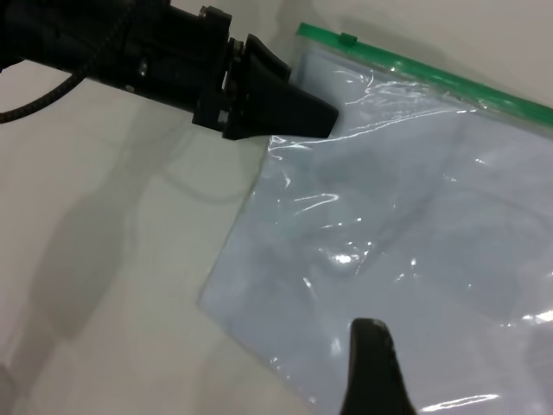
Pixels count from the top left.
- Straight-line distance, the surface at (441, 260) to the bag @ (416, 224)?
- Roughly 2.8 centimetres in a straight line.
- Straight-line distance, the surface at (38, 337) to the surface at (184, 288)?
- Roughly 19.8 centimetres in a straight line.
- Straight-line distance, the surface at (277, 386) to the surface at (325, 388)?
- Roughly 3.8 centimetres in a straight line.
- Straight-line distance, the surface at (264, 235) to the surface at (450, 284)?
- Roughly 14.4 centimetres in a straight line.
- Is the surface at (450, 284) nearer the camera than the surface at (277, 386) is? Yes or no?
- Yes.
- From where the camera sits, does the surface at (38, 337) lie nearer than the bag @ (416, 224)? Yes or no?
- No.
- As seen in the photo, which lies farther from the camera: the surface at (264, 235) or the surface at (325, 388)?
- The surface at (264, 235) is more distant.
